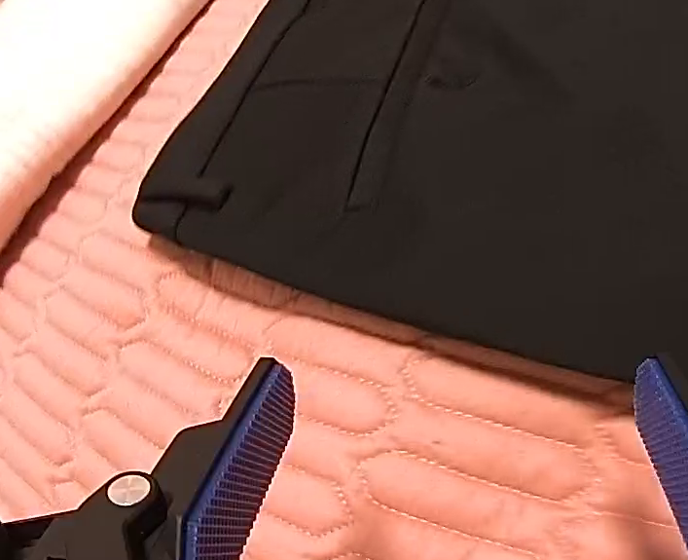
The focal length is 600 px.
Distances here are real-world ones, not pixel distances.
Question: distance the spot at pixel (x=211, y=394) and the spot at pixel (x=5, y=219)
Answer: Approx. 0.188 metres

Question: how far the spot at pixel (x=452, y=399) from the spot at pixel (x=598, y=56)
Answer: Approx. 0.155 metres

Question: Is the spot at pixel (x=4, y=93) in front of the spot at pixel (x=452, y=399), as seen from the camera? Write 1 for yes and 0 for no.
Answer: 0

